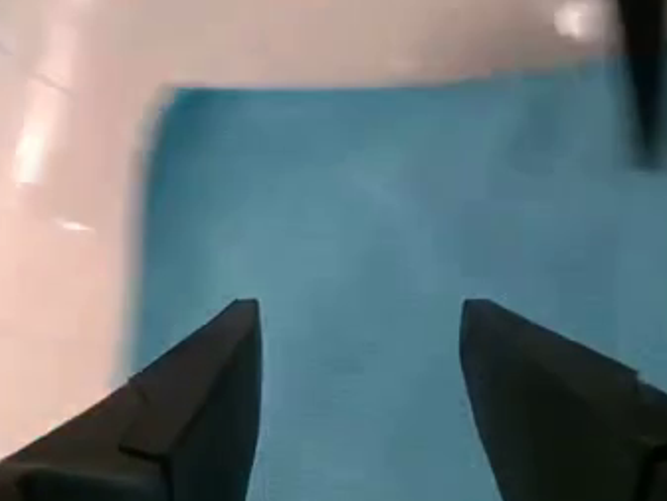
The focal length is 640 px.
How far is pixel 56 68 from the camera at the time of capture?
24.7 cm

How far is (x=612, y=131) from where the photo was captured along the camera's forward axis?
158 mm

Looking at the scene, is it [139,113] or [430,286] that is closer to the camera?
[430,286]

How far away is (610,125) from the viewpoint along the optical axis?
159mm

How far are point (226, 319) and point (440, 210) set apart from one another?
91 mm

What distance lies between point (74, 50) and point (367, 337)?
0.169 meters

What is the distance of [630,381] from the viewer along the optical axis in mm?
77

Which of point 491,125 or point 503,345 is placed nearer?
point 503,345

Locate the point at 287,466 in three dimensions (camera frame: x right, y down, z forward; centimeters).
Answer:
(-1.2, 5.6, 17.0)

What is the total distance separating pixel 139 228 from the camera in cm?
20.9

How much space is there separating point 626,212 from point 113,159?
0.164 meters

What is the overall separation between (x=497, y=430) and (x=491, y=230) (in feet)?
0.261

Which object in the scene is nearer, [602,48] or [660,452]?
[660,452]

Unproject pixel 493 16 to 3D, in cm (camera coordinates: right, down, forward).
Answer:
(4.5, -6.5, 17.8)

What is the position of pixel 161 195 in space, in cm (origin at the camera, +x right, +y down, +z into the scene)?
(-5.7, -1.8, 20.9)

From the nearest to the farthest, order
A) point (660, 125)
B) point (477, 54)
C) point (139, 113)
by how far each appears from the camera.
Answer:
point (660, 125) < point (477, 54) < point (139, 113)

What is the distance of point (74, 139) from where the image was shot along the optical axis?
0.233 metres

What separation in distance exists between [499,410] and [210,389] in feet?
0.140

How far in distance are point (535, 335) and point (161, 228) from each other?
144 mm

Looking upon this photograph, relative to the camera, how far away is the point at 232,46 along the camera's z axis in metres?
0.214

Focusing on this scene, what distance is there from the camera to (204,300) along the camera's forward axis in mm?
192

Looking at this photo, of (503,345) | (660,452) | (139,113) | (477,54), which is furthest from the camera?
(139,113)

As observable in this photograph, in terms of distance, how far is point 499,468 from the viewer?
9.3cm
